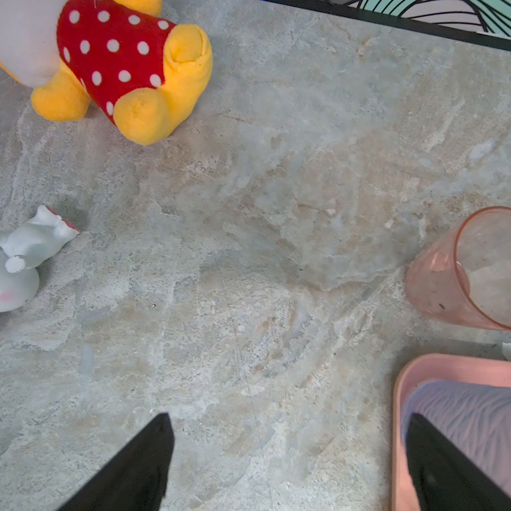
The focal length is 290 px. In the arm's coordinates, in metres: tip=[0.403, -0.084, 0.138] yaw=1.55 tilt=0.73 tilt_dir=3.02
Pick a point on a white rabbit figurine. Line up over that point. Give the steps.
White rabbit figurine: at (1, 274)
Going straight down, the gripper lands at: (271, 381)
Gap right in the image ≈ -0.179 m
Gap up in the image ≈ 0.069 m
Image right, in the arm's axes = (cos(yaw), sin(yaw)) = (cos(1.55), sin(1.55)) = (0.021, 1.000)
Image up, in the arm's axes = (-sin(yaw), cos(yaw)) = (-1.000, 0.021)
Move = gap right * image right + gap up * image up = -0.179 * (0.021, 1.000) + 0.069 * (-1.000, 0.021) = (-0.073, -0.178) m
Target = tip + move = (0.403, -0.084) + (-0.073, -0.178) = (0.330, -0.262) m
Length of the move = sqrt((-0.073)^2 + (-0.178)^2) = 0.192 m
Lined up before moving (within 0.02 m)? 0.192 >= 0.02, so no
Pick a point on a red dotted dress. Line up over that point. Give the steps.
Red dotted dress: at (98, 58)
Going straight down, the gripper lands at: (271, 381)
Gap right in the image ≈ -0.125 m
Gap up in the image ≈ 0.209 m
Image right, in the arm's axes = (cos(yaw), sin(yaw)) = (cos(1.55), sin(1.55)) = (0.021, 1.000)
Image up, in the arm's axes = (-sin(yaw), cos(yaw)) = (-1.000, 0.021)
Move = gap right * image right + gap up * image up = -0.125 * (0.021, 1.000) + 0.209 * (-1.000, 0.021) = (-0.212, -0.121) m
Target = tip + move = (0.403, -0.084) + (-0.212, -0.121) = (0.191, -0.205) m
Length of the move = sqrt((-0.212)^2 + (-0.121)^2) = 0.244 m
Lined up before moving (within 0.02 m)? 0.244 >= 0.02, so no
